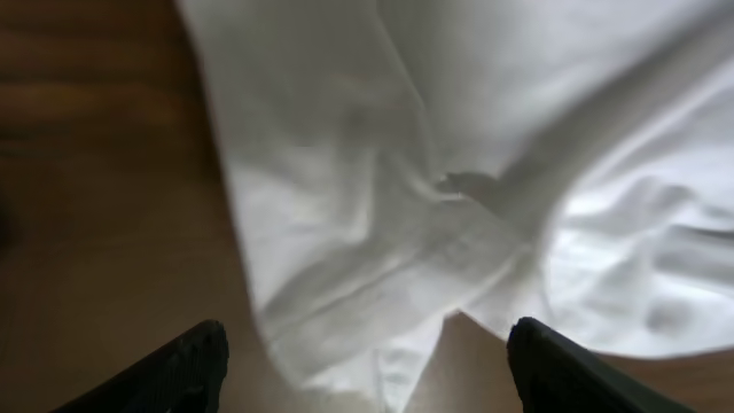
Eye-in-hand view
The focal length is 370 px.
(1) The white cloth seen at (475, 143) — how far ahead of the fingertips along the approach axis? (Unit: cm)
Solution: 7 centimetres
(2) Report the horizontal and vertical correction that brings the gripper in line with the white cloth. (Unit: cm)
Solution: 4 centimetres to the right; 3 centimetres up
